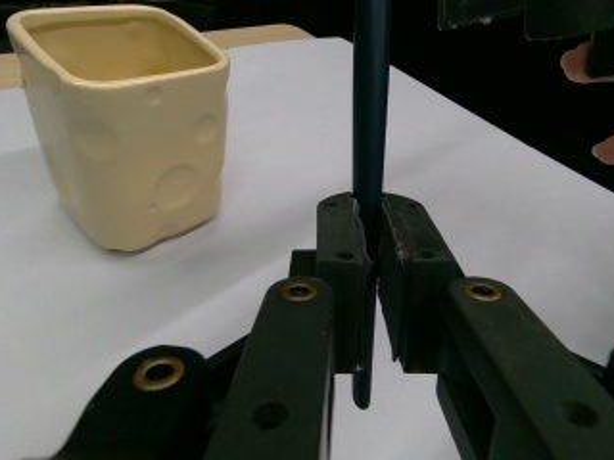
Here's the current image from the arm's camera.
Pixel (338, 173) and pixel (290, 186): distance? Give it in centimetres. 5 centimetres or so.
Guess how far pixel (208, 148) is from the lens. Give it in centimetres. 23 centimetres or so.
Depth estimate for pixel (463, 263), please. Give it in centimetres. I'd say 30 centimetres.
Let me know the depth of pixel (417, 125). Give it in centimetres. 44 centimetres or so.
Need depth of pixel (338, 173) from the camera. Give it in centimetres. About 35 centimetres.
